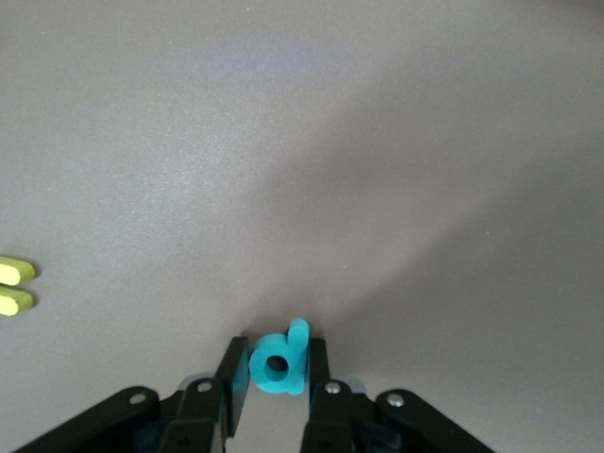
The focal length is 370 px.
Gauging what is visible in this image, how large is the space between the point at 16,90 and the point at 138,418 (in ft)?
0.460

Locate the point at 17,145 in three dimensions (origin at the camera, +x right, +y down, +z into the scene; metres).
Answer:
(-0.122, -0.035, 0.154)

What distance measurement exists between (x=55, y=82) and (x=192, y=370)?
5.32 inches

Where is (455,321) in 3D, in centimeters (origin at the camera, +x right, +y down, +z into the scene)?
(6.3, 3.9, 15.1)

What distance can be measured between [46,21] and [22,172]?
0.204ft

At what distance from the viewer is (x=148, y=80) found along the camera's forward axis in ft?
0.473

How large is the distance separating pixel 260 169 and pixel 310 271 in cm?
4.6

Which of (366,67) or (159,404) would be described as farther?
(366,67)

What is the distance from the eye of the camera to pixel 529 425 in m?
0.156

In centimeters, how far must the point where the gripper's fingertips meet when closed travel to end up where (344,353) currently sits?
3.0

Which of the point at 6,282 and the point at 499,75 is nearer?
the point at 499,75

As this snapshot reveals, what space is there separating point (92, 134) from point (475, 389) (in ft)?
0.635

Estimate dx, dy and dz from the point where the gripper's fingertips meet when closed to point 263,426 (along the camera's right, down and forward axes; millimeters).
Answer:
(-8, 31, 3)

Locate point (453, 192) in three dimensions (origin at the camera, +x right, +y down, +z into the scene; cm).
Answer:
(5.8, -1.4, 14.2)

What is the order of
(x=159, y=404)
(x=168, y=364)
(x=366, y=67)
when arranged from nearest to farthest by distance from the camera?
(x=159, y=404) → (x=366, y=67) → (x=168, y=364)

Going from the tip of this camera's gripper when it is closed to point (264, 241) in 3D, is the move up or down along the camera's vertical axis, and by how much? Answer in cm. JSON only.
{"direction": "up", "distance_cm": 5.4}

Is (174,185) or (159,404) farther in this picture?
(174,185)

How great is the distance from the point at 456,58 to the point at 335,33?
0.149 feet

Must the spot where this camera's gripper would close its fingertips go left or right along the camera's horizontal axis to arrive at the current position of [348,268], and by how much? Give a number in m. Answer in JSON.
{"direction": "right", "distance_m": 0.029}

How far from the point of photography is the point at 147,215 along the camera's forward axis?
0.504 ft

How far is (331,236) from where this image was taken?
0.488 feet

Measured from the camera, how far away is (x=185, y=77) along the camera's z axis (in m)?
0.143

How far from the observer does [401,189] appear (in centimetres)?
14.3

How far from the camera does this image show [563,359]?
14.9 centimetres

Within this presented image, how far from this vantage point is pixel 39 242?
6.30 inches

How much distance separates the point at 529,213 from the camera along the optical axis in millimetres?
141

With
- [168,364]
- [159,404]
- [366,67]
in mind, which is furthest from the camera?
[168,364]
